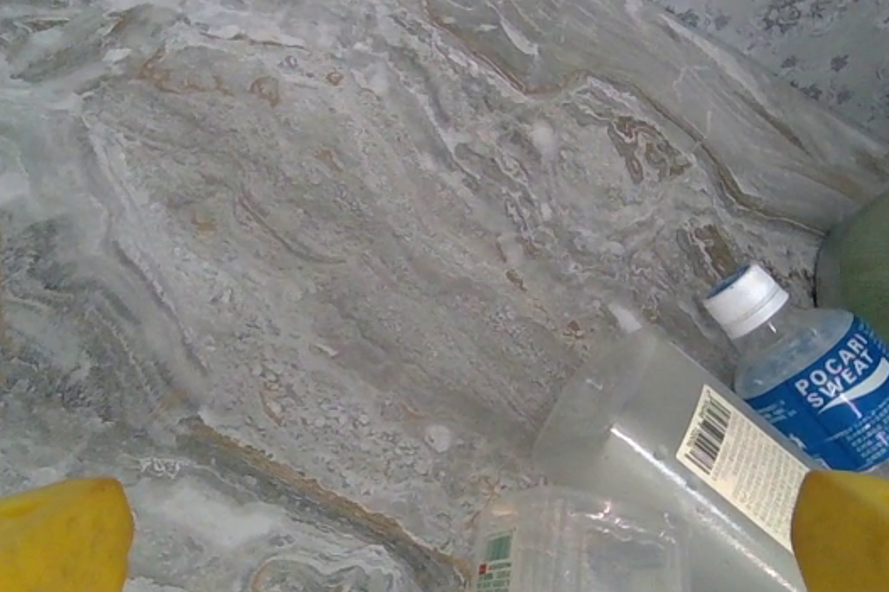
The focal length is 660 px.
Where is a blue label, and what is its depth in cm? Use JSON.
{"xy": [854, 407], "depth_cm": 26.1}
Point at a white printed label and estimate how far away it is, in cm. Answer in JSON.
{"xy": [727, 449], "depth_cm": 22.3}
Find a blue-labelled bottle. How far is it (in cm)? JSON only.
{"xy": [817, 371], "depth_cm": 26.6}
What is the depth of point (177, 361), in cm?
22.5
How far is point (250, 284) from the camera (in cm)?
24.8
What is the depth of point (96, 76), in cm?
26.3
